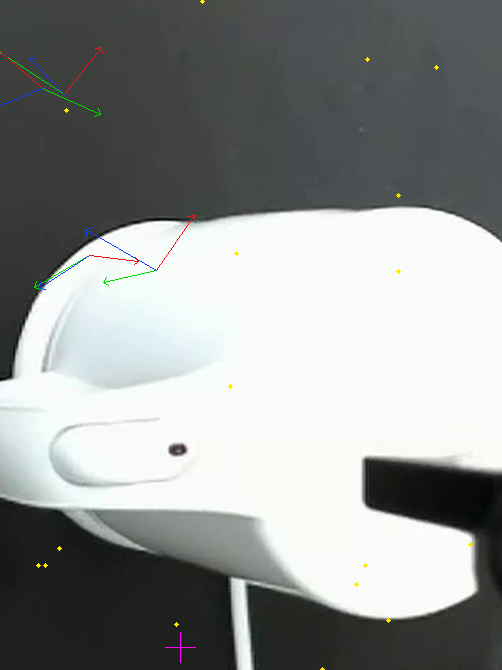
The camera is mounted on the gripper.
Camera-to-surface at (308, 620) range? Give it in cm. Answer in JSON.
{"result_cm": 55.1}

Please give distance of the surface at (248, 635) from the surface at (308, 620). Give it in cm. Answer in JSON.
{"result_cm": 3.1}

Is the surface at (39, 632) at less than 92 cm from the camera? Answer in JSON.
{"result": true}

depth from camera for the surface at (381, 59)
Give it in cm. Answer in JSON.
{"result_cm": 57.2}

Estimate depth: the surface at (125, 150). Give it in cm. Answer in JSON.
{"result_cm": 50.8}

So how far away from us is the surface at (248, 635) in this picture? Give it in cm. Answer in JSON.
{"result_cm": 53.6}

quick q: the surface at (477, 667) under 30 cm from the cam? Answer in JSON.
{"result": false}

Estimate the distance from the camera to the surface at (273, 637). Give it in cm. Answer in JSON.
{"result_cm": 54.2}

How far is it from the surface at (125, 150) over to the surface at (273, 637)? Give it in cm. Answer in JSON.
{"result_cm": 22.3}

